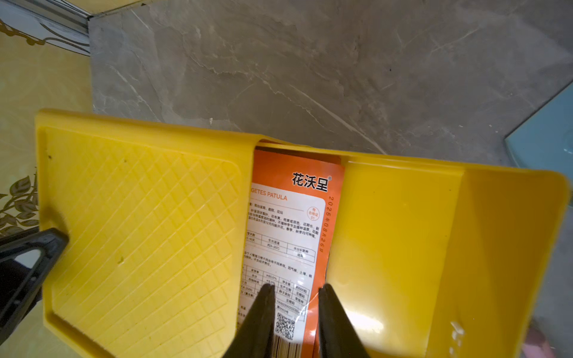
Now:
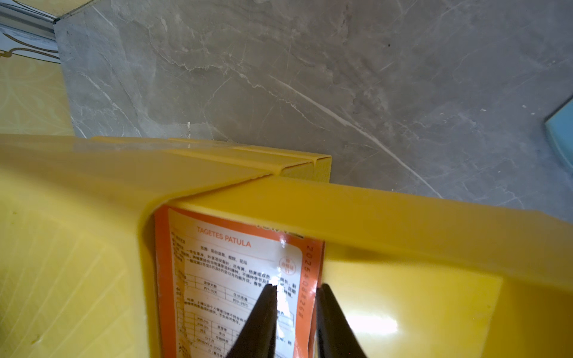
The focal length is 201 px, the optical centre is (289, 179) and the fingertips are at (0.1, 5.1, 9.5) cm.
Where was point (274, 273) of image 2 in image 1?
[302, 220]
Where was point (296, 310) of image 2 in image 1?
[317, 248]
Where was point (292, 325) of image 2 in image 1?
[313, 261]
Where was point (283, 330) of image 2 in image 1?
[306, 266]
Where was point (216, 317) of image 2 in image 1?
[251, 262]
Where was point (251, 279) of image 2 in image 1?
[285, 225]
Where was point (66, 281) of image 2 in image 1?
[166, 205]
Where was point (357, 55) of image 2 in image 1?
[364, 75]
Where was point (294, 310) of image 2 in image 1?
[316, 247]
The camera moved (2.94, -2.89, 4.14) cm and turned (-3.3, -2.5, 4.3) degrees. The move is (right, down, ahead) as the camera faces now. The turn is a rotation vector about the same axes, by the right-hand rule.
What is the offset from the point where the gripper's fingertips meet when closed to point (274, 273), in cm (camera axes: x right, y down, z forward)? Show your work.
In image 1: (302, 220)
Lens distortion: small
With the camera's turn undone = (302, 220) rotated by (3.3, 2.5, -4.3) degrees = (313, 207)
Disparity in y = 207 - 273 = -66 px
Pixels from centre = 207 - 179 = 28 px
Depth = (focal length * move down - pixels from centre * move ahead) / disparity = (201 * (-2.89) - 28 * 4.14) / (-66) = (-580.89 - 115.92) / (-66) = -696.81 / (-66) = 10.6 cm
Right of the camera: about -0.8 cm
Down from the camera: about 4.6 cm
From the fingertips = (right, down, depth) - fingertips = (-0.8, 4.6, 10.6) - (0.1, 5.1, 9.5) = (-0.9, -0.5, 1.1) cm
Between the fingers? maybe
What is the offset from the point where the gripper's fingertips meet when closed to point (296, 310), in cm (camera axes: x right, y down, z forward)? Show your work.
In image 1: (317, 248)
Lens distortion: small
With the camera's turn undone = (317, 248) rotated by (3.3, 2.5, -4.3) degrees = (330, 233)
Disparity in y = 233 - 310 = -77 px
Pixels from centre = 233 - 179 = 54 px
Depth = (focal length * move down - pixels from centre * move ahead) / disparity = (201 * (-2.89) - 54 * 4.14) / (-77) = (-580.89 - 223.56) / (-77) = -804.45 / (-77) = 10.4 cm
Right of the camera: about 0.4 cm
Down from the camera: about 6.3 cm
From the fingertips = (right, down, depth) - fingertips = (0.4, 6.3, 10.4) - (0.1, 5.1, 9.5) = (0.3, 1.2, 0.9) cm
Between the fingers? maybe
